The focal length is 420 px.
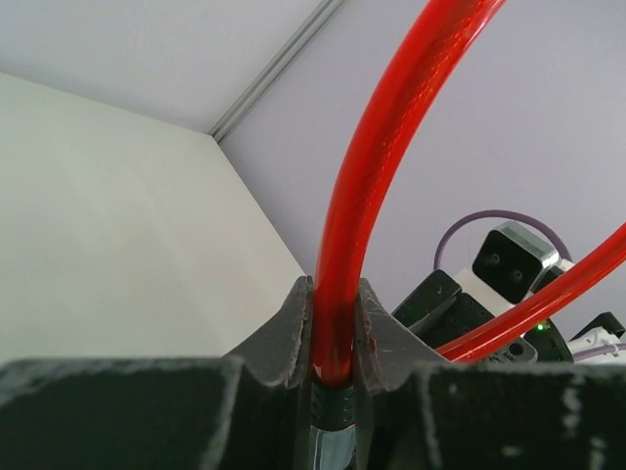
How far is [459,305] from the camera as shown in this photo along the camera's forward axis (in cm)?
26.6

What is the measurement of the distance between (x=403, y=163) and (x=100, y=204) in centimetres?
54.4

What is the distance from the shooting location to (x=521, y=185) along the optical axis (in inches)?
29.06

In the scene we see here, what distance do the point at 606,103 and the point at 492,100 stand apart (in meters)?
0.19

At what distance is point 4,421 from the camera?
0.108ft

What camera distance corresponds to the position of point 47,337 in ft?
1.40

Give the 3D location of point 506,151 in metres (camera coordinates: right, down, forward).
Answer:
(0.356, -0.154, 0.750)

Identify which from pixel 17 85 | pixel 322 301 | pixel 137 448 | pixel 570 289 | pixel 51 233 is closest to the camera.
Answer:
pixel 137 448

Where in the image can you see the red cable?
(365, 175)

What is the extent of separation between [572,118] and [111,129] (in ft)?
2.60

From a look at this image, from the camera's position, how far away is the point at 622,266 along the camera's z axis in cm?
66.7

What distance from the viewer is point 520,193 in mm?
738

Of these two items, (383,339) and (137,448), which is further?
(383,339)

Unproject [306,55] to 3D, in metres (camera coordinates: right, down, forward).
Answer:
(-0.013, -0.401, 0.942)

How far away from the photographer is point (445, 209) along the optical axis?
0.80 meters

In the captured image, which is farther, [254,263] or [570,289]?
[254,263]

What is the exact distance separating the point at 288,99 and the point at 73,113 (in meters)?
0.44

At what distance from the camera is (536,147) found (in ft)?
2.38
